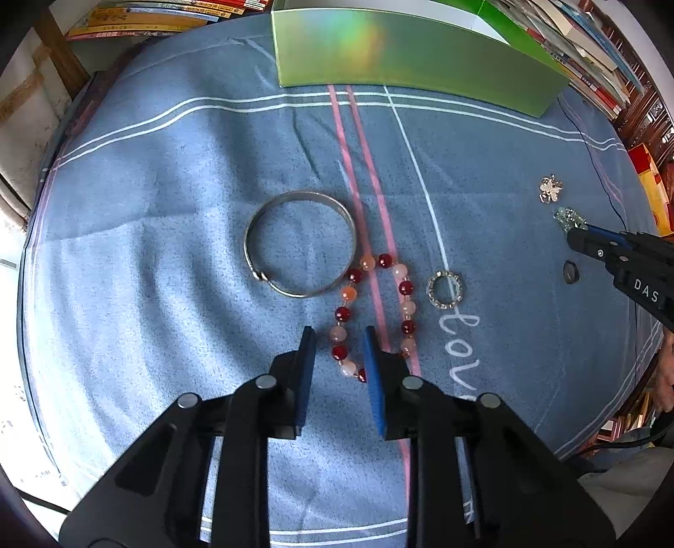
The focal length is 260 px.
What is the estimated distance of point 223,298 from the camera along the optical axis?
0.429 ft

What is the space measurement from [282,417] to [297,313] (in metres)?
0.070

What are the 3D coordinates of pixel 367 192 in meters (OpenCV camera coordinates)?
(0.018, -0.045, 0.150)

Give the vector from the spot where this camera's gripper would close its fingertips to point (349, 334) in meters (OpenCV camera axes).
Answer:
(0.007, 0.000, 0.000)

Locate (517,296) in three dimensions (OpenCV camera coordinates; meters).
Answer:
(0.120, 0.019, 0.141)

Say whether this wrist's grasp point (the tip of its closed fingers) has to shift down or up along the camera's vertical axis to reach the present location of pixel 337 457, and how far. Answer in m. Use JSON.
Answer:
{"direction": "down", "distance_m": 0.067}

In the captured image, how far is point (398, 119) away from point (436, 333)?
0.494 ft

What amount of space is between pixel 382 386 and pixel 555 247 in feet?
0.611

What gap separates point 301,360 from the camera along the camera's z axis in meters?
0.090

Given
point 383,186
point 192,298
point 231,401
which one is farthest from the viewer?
point 383,186

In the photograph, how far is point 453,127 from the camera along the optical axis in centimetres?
17.0

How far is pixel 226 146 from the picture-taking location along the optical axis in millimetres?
151

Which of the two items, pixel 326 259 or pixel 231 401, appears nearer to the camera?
pixel 231 401

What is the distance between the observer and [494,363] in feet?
0.427

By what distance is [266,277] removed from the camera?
0.133 m

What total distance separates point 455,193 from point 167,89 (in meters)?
0.273

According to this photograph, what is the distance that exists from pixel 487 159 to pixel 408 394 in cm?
18.3

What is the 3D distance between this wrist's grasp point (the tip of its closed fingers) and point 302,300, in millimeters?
25

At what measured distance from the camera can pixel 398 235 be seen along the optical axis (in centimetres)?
14.5

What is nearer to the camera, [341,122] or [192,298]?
[192,298]

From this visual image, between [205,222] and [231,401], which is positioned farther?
[205,222]

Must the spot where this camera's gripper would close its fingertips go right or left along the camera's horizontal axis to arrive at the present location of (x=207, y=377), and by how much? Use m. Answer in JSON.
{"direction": "left", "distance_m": 0.070}

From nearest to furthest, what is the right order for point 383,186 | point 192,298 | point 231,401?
point 231,401
point 192,298
point 383,186

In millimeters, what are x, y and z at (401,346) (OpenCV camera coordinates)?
(34, 42, 130)

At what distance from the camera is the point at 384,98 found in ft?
0.565

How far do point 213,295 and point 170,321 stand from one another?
3.3 cm

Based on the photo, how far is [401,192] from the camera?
0.152 metres
